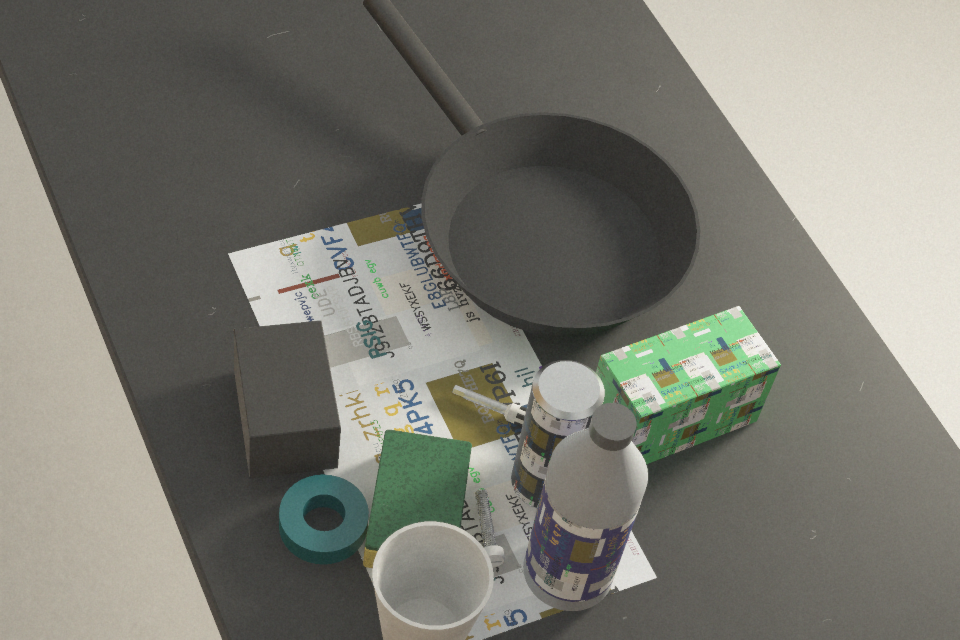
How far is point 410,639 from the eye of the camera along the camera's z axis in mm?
1175

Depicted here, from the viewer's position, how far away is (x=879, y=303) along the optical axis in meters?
2.324

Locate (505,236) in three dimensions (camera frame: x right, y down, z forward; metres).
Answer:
(0.022, -0.073, 1.479)

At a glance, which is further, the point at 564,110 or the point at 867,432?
the point at 564,110

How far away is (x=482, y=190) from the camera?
1509 millimetres

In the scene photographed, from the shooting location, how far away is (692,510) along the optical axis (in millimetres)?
1337

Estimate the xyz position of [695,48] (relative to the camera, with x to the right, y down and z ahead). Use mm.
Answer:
(328, -414, 2590)

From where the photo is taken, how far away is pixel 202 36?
1593 millimetres

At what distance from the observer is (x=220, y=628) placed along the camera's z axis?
1.248 meters

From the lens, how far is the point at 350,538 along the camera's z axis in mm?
1266

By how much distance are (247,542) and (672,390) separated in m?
0.343

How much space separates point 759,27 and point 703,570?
1501 mm

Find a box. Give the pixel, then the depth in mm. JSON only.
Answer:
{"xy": [286, 399], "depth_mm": 1287}

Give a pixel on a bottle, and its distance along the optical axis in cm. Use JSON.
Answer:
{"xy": [586, 511], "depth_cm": 115.8}

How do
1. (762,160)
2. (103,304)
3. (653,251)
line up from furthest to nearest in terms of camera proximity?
(762,160) → (653,251) → (103,304)

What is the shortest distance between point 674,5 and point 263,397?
1537mm

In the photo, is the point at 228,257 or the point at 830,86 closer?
the point at 228,257

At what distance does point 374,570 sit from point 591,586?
17.2 centimetres

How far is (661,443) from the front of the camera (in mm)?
1340
